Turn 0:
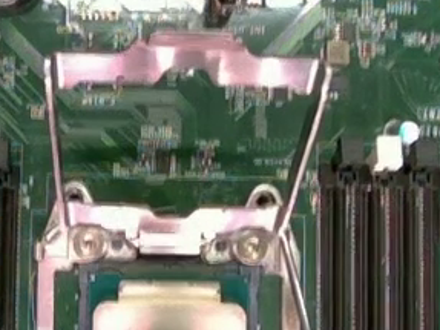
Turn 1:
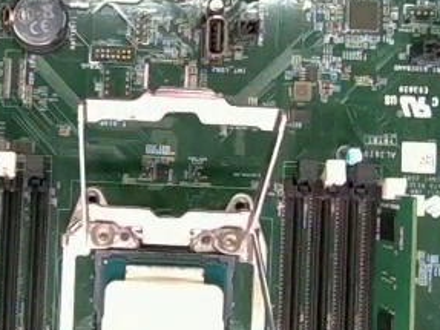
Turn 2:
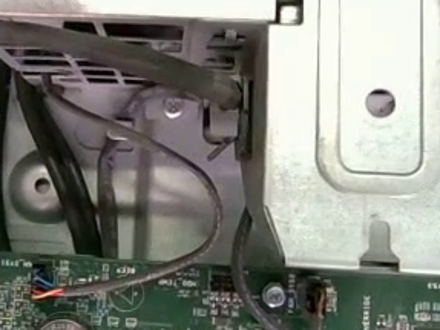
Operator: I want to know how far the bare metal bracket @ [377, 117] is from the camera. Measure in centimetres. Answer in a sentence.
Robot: In this image, the depth of the bare metal bracket @ [377, 117] is roughly 13.4 cm.
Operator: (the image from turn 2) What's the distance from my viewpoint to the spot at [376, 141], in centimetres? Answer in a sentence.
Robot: From where the picture was taken, the spot at [376, 141] is about 13.3 cm away.
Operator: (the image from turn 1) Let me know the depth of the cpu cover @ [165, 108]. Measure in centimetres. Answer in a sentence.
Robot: The estimated depth of the cpu cover @ [165, 108] from the camera is 17.6 cm.
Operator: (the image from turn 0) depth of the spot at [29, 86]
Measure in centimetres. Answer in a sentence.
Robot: The camera sees the spot at [29, 86] at a depth of 17.2 cm.
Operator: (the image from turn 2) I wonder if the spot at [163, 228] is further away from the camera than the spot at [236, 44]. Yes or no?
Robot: yes
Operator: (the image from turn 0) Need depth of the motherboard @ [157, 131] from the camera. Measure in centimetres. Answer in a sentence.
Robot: The scene depth at the motherboard @ [157, 131] is 17.7 cm.
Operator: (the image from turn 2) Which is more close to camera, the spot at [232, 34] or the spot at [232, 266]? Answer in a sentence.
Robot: Weighing the spot at [232, 34] against the spot at [232, 266] for camera distance, the nearer is the spot at [232, 34].
